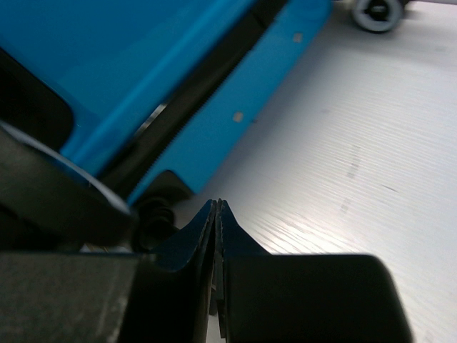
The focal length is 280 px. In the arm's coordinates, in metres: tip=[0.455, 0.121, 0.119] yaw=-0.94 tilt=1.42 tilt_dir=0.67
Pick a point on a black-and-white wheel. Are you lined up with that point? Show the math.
Black-and-white wheel: pixel (376, 16)
Where the gripper would land if lowered straight down: (248, 254)
Offset right in the image ≈ 0.149 m
Offset up in the image ≈ 0.232 m
Image right, in the arm's axes = (cos(yaw), sin(yaw)) = (cos(-0.94), sin(-0.94)) = (0.590, -0.808)
Image up, in the arm's axes = (-sin(yaw), cos(yaw)) = (0.808, 0.590)
Move = offset right * image right + offset up * image up = 0.149 * (0.590, -0.808) + 0.232 * (0.808, 0.590) = (0.275, 0.016) m
Goal = tip + move = (0.455, 0.121) + (0.275, 0.016) = (0.730, 0.137) m
Distance to move = sqrt(0.275^2 + 0.016^2) = 0.275 m
Lined up (within 0.02 m)? 0.275 >= 0.02, so no
